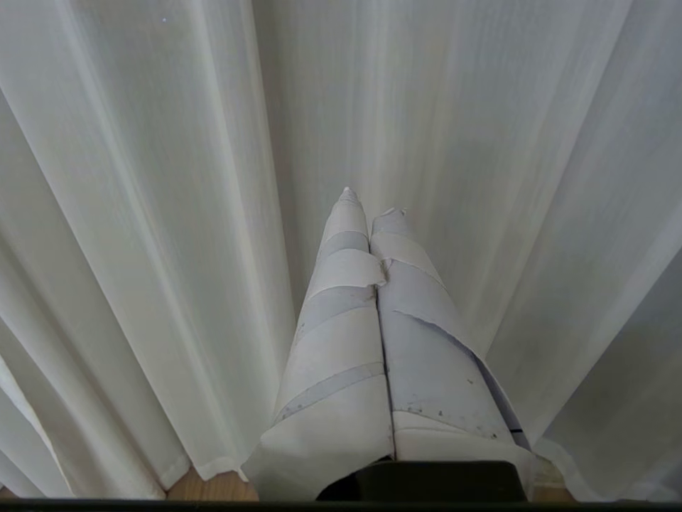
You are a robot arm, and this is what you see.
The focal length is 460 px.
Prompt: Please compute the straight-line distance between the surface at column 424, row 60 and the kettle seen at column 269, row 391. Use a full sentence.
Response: This image doesn't seem to have a kettle in it.

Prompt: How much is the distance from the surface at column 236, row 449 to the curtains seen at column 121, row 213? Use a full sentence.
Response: The surface at column 236, row 449 and the curtains seen at column 121, row 213 are 68.8 cm apart.

